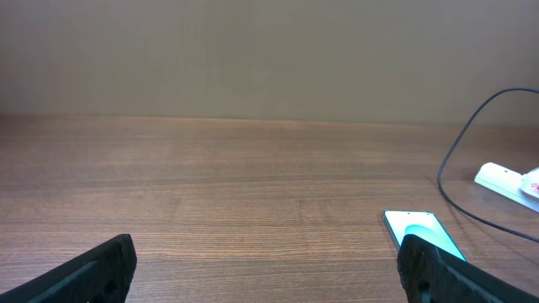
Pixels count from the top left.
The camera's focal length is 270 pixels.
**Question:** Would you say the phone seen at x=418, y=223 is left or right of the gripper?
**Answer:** right

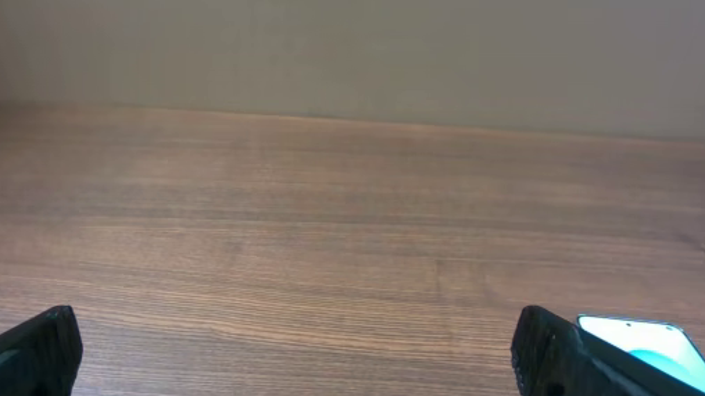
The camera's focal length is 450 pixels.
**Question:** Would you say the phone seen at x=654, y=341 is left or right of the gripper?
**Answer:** right

